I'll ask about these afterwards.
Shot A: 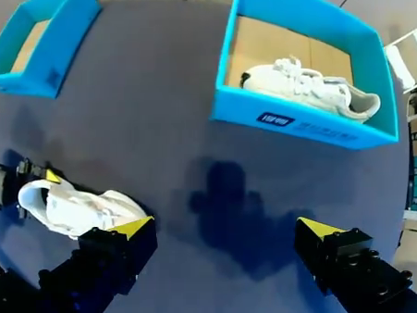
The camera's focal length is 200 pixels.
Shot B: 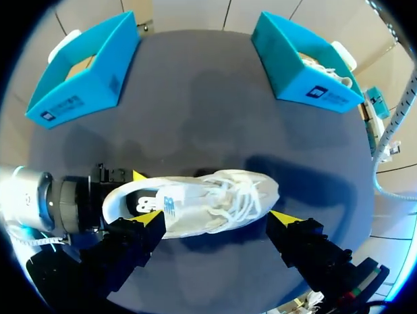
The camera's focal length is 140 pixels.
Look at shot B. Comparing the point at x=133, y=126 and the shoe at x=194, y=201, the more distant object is the point at x=133, y=126.
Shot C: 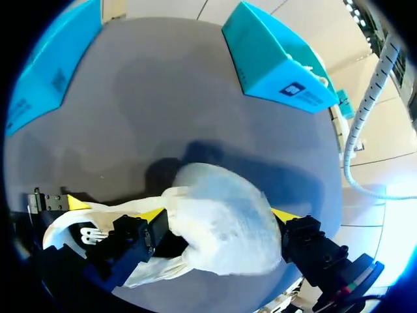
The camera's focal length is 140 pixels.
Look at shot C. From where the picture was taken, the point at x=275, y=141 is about 30.6cm away.
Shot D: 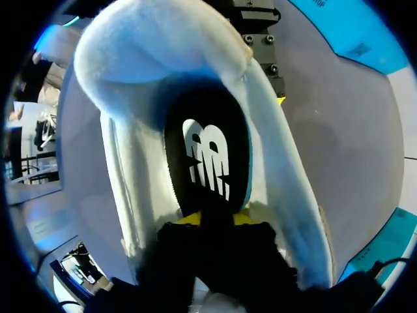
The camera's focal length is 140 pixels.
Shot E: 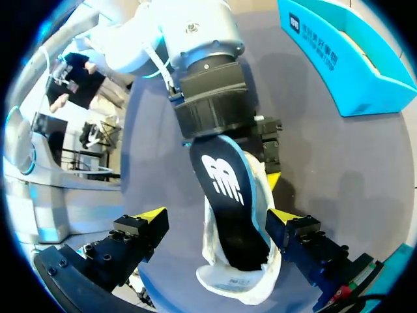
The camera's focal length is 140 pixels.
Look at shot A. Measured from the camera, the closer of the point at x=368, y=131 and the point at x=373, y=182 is the point at x=368, y=131.
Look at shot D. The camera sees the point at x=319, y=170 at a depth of 12.3cm.
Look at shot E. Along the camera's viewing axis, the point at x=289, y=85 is 23.1cm out.
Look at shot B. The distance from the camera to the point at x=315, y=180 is 29.5cm.
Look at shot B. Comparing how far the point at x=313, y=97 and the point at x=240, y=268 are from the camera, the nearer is the point at x=240, y=268.
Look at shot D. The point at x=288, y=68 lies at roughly 11.5cm from the camera.
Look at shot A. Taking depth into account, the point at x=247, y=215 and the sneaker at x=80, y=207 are 30.6cm apart.
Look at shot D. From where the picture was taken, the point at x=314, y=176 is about 12.4cm away.
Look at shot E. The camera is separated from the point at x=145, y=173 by 33.9cm.
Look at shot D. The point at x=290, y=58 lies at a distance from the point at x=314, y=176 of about 14.1cm.
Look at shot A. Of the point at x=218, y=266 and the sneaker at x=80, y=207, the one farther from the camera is the point at x=218, y=266.
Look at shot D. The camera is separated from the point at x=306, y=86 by 11.5cm.
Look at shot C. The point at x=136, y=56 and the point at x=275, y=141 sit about 37.4cm from each other.
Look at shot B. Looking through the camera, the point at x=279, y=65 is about 27.7cm away.
